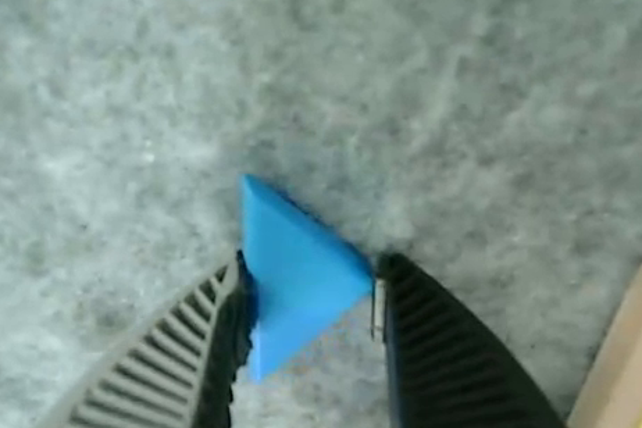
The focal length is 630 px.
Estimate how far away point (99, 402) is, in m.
0.09
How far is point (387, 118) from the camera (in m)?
0.10
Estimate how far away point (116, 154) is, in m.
0.10
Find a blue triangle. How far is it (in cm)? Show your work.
Pixel: (293, 270)
Endpoints: (253, 278), (371, 272)
Apparent span = sqrt((371 - 253)^2 + (278 - 272)^2) = 118 px
Physical span ≈ 2.1 cm
Distance from the camera = focal length * physical span / apparent span = 630 * 2.1 / 118 = 11.2 cm
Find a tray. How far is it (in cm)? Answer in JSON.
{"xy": [639, 334], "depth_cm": 11.9}
